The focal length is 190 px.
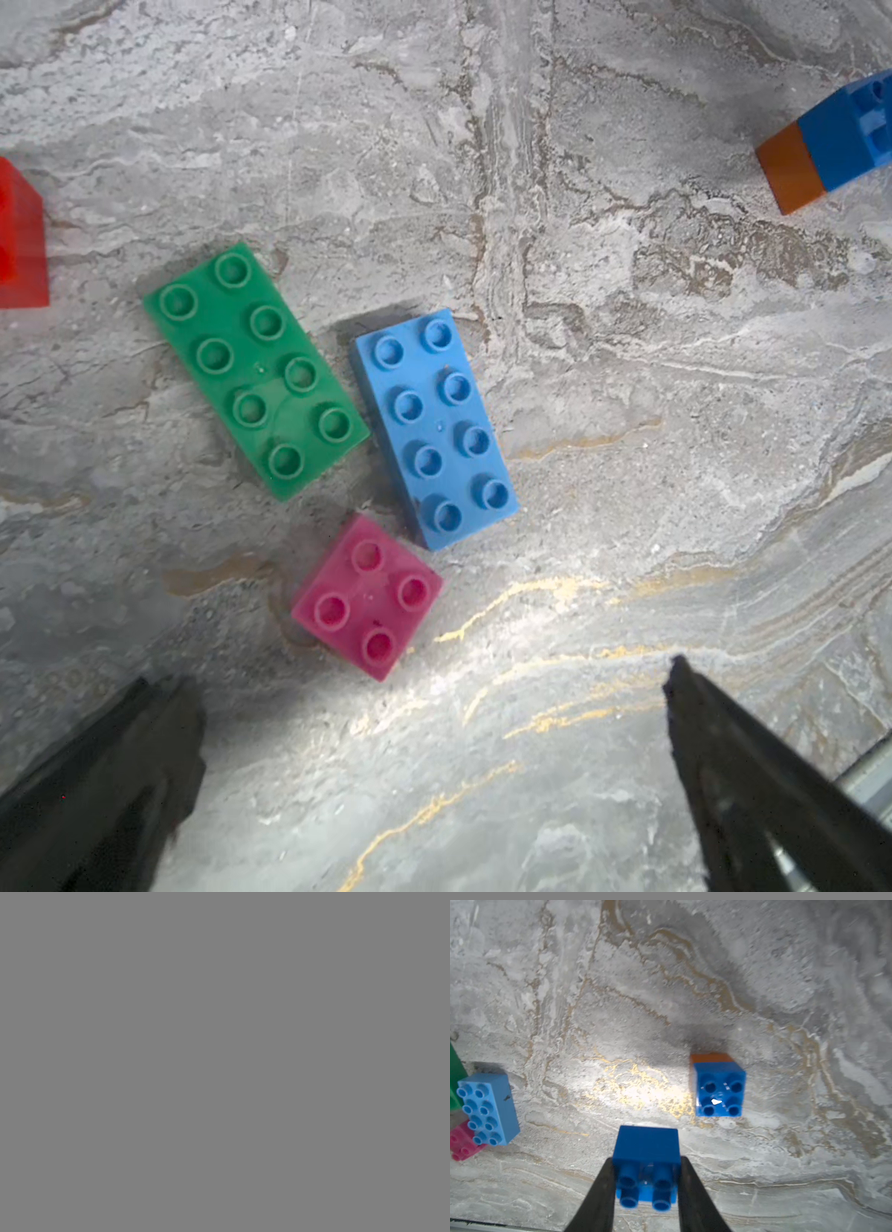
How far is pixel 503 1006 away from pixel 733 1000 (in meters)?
0.192

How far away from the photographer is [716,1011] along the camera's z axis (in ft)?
0.503

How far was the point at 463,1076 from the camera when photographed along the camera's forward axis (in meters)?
0.158

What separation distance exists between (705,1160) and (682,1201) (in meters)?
0.129

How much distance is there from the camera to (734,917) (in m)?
0.135

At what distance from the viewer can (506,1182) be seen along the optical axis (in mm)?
202

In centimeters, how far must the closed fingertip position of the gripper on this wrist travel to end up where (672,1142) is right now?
1.7

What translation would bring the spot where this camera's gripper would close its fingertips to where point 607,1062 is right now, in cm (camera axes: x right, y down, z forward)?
(-4.6, -5.2, 6.7)

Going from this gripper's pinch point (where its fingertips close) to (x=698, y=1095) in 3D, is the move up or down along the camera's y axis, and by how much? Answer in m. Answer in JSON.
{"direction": "up", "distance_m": 0.031}

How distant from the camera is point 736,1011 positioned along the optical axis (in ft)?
0.506

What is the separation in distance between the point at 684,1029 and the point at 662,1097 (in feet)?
0.200

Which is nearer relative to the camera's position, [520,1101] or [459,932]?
[459,932]

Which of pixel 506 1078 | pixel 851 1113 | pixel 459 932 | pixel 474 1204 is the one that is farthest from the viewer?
pixel 474 1204

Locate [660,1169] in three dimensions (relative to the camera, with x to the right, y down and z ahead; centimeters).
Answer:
(-0.5, 4.3, 8.4)

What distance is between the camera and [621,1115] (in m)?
0.180

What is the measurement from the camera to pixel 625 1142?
0.092m

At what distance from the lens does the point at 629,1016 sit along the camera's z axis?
15.1cm

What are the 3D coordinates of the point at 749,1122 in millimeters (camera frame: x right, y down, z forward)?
(73, 50, 188)

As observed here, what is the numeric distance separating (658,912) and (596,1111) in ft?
0.542

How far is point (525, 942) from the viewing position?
130 millimetres

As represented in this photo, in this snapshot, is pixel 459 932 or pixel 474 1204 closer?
pixel 459 932

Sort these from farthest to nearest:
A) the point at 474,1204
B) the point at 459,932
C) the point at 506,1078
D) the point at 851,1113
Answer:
the point at 474,1204
the point at 851,1113
the point at 506,1078
the point at 459,932

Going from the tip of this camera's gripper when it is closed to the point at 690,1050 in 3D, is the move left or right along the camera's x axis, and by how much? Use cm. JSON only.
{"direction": "right", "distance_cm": 2.7}

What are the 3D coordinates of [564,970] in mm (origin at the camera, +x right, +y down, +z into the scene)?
(-85, -71, 137)

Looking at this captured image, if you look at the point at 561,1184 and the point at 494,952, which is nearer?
the point at 494,952

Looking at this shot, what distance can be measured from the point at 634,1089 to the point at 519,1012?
0.119m

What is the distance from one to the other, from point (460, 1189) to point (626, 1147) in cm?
28.6
